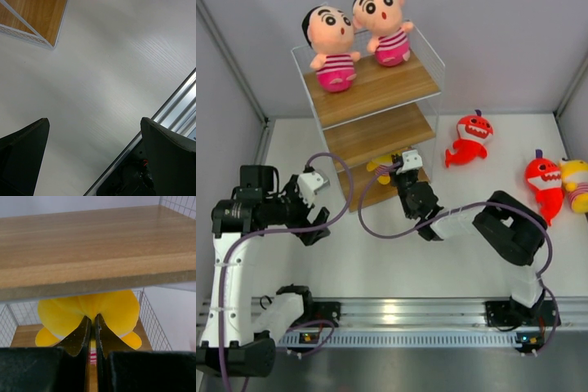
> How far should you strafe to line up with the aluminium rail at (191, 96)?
8.9 inches right.
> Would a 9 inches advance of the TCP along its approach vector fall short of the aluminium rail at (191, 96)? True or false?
False.
